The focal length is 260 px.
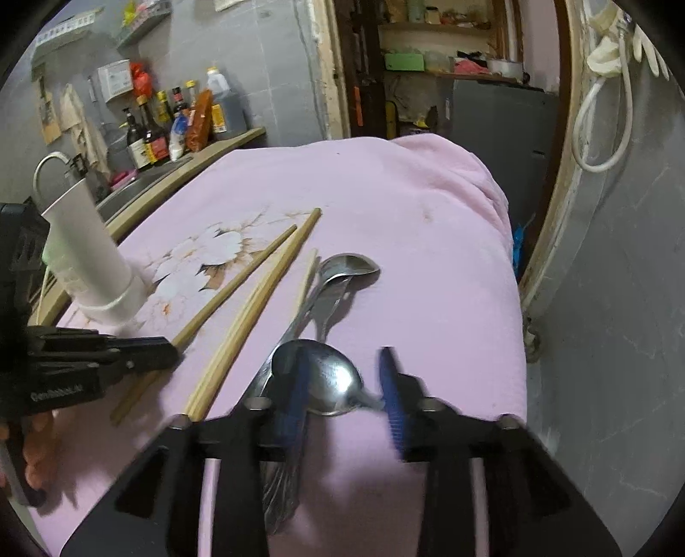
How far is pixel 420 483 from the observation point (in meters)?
0.086

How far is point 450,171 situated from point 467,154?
0.055m

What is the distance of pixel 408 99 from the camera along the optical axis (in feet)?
4.871

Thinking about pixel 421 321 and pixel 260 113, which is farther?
pixel 260 113

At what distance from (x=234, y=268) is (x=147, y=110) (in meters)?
0.818

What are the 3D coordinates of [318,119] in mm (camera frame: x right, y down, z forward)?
(-61, -478, 646)

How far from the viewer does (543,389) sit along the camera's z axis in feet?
2.261

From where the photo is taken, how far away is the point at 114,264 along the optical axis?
0.168m

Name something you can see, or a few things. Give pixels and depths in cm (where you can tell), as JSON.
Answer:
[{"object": "sink tap", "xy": [36, 176]}, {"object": "white utensil holder", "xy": [92, 257]}, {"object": "steel spoon", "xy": [326, 377], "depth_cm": 12.2}]

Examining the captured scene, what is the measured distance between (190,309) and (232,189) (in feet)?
0.701

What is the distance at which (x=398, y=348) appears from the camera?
138 mm

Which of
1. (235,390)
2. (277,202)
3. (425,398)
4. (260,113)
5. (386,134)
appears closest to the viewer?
(425,398)

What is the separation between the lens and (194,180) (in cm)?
39.9

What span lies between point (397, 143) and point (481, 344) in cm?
31.4

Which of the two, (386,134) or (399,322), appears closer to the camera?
(399,322)

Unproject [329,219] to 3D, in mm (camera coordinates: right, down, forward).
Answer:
(-9, -62, 241)

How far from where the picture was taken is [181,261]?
0.229 metres

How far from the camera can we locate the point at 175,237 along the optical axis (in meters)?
0.269
